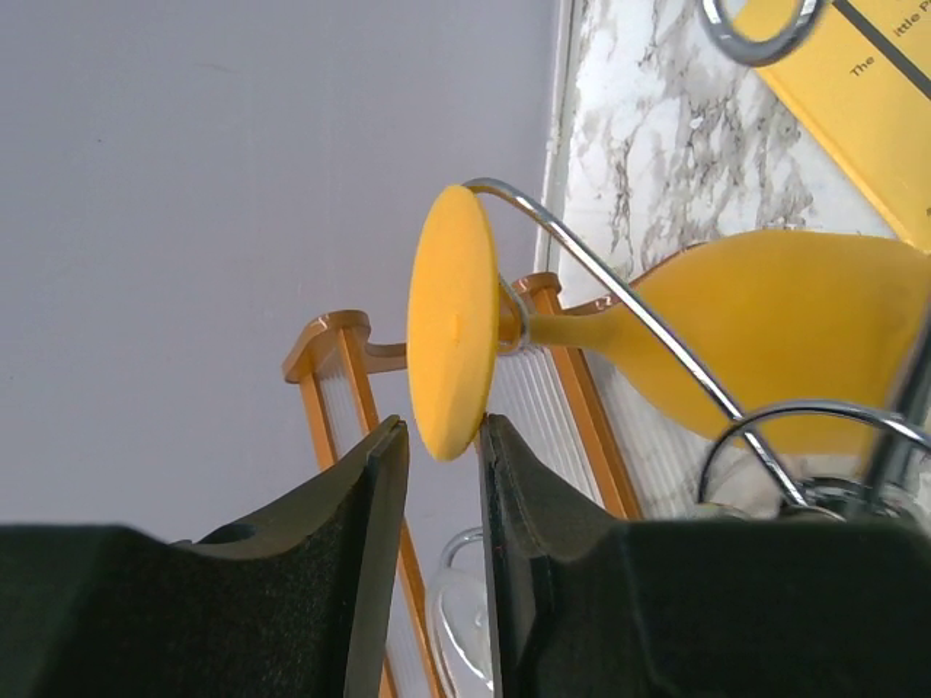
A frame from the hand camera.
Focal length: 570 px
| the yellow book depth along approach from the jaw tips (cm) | 27.2 |
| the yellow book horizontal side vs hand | right |
